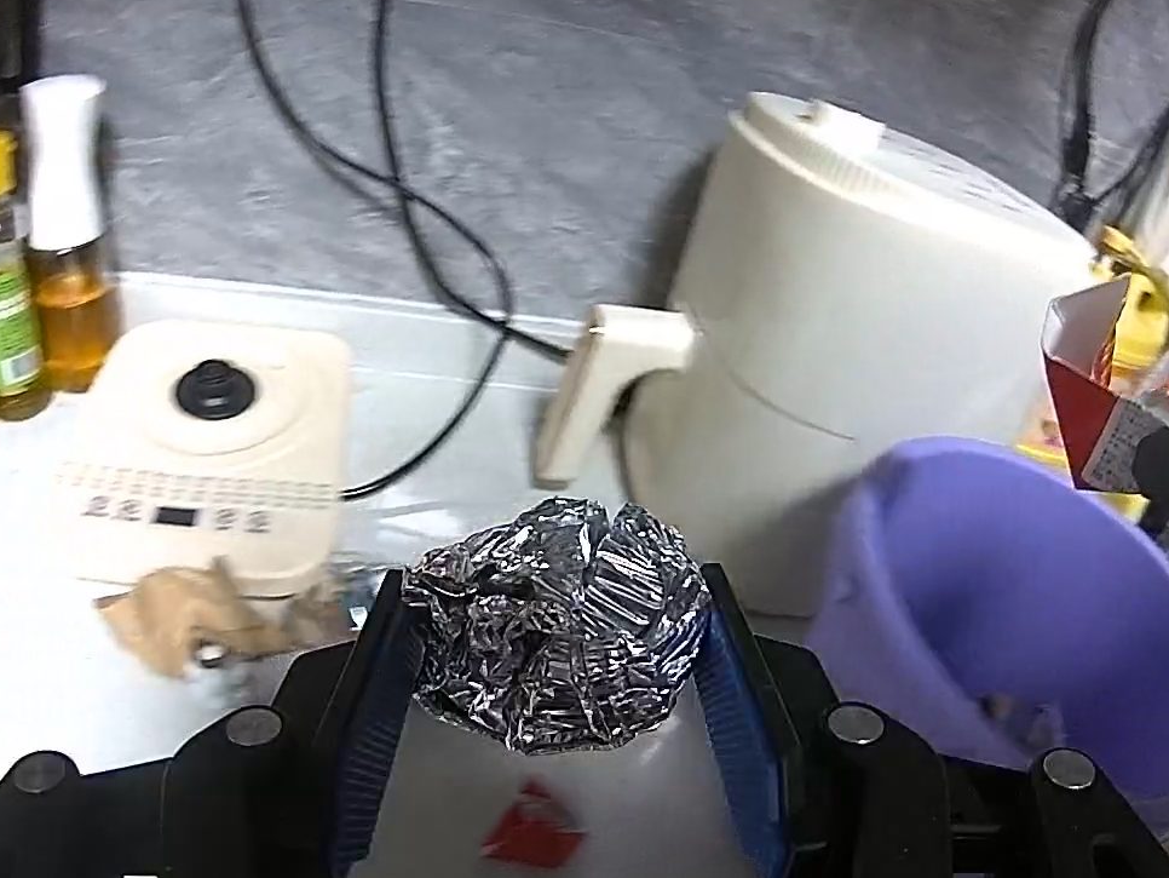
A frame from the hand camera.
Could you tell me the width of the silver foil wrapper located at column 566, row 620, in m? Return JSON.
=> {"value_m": 0.043}
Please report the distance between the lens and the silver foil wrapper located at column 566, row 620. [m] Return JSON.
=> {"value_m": 0.104}
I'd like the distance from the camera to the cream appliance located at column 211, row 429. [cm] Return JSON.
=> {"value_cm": 40.3}
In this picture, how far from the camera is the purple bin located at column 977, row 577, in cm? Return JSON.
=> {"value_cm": 31.4}
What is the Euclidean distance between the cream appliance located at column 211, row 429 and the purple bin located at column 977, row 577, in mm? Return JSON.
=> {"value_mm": 422}
